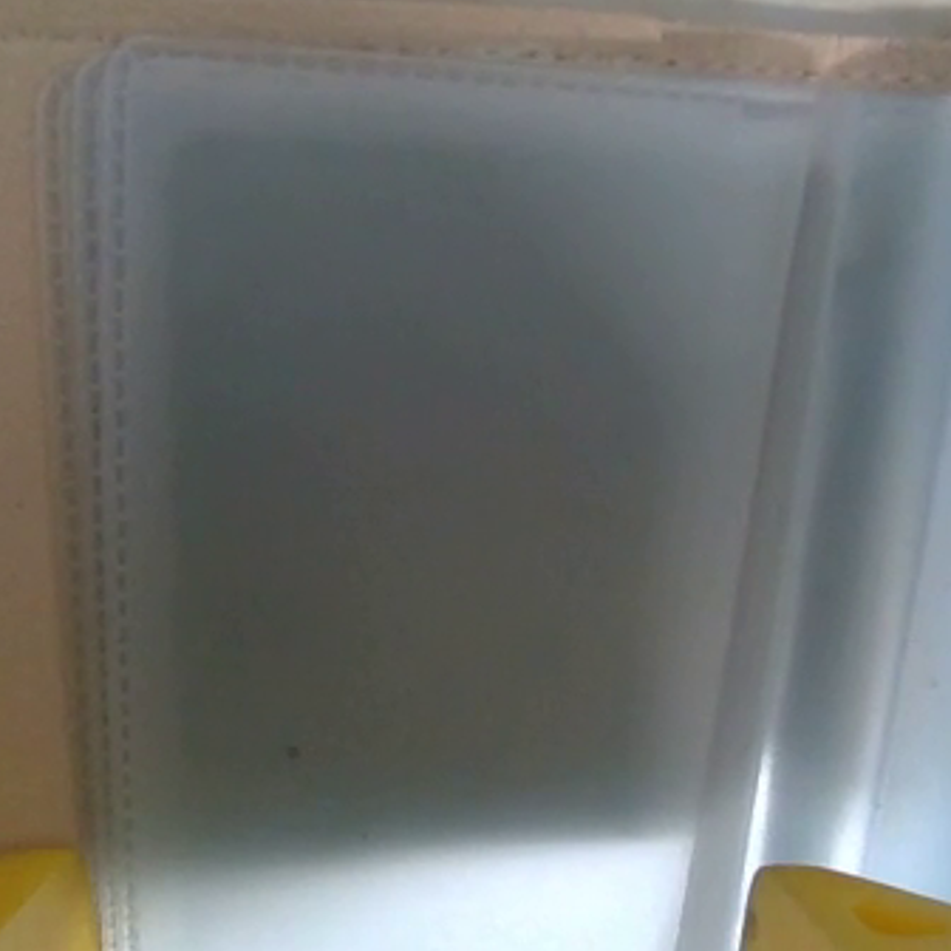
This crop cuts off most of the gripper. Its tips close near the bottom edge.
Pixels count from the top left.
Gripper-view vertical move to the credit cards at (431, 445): up
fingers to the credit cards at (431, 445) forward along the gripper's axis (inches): 0.4
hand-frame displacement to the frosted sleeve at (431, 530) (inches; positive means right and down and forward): (+0.0, -1.2, +0.4)
